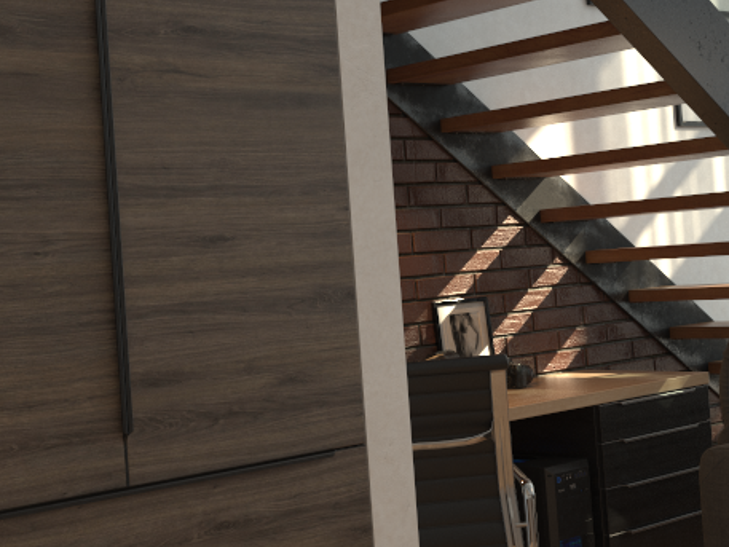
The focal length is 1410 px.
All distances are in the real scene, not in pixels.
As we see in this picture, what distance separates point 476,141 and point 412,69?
51 centimetres

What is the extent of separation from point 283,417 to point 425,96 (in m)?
2.40

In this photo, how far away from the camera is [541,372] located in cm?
548

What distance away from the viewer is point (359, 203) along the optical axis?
10.2 ft

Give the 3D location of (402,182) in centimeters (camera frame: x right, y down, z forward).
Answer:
(14, -33, 504)

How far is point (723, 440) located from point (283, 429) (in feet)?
5.53

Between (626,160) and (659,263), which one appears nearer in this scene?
(626,160)

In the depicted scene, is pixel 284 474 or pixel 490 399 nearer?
pixel 284 474

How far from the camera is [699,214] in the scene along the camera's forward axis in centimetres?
619

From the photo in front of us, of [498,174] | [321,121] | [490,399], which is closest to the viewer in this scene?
[321,121]

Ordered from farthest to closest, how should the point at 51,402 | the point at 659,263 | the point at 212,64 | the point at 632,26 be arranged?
the point at 659,263 → the point at 632,26 → the point at 212,64 → the point at 51,402

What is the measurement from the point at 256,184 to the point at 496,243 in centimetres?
254

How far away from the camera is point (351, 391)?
306cm

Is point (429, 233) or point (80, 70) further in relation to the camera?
point (429, 233)

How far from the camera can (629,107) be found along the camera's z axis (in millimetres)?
4706

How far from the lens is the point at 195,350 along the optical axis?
110 inches

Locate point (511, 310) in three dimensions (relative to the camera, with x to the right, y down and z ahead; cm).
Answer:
(56, 14, 538)

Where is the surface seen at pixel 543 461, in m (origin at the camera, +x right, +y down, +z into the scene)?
(0.60, 0.63, 4.78)

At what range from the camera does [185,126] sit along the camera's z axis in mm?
2801

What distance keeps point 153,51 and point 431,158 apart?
2.47 m

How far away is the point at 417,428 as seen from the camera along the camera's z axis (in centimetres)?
353

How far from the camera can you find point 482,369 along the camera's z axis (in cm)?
346

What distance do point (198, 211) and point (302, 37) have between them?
470 mm
